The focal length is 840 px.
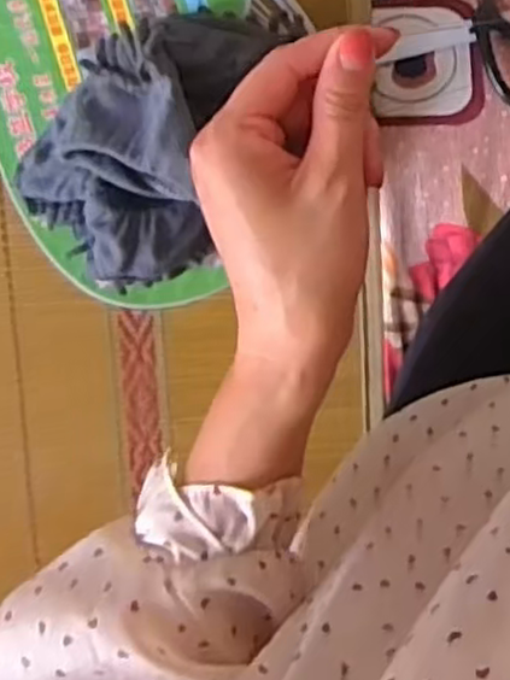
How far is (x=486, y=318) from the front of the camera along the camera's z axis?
1.571ft

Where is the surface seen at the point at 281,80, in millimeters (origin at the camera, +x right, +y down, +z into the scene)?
(9, -91, 288)

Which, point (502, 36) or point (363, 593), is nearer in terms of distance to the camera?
point (363, 593)

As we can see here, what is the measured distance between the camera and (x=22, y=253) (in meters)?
0.543

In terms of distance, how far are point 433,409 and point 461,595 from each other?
16.4 cm

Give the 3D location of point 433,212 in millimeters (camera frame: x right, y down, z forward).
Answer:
(111, -79, 511)

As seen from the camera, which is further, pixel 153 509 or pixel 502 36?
pixel 502 36

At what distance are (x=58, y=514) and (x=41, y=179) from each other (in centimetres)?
23.1

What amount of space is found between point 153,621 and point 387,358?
27.0 cm

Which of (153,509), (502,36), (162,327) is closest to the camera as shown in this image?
(153,509)

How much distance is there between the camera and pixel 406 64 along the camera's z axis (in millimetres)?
487

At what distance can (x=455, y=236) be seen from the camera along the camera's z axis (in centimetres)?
51.5

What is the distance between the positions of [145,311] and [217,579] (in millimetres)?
258

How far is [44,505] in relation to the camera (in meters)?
0.589

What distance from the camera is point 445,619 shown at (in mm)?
235

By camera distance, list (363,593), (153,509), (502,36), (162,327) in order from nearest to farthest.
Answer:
(363,593), (153,509), (502,36), (162,327)

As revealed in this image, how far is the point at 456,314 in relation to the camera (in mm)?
477

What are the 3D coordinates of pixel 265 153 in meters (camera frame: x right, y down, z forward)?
(0.004, -0.064, 0.284)

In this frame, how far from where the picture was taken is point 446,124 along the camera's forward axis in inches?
19.44

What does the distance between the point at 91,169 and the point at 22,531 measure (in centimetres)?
25.3

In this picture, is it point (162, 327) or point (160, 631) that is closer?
point (160, 631)

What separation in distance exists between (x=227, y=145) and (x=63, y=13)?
26.4 centimetres

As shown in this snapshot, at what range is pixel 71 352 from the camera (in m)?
0.590
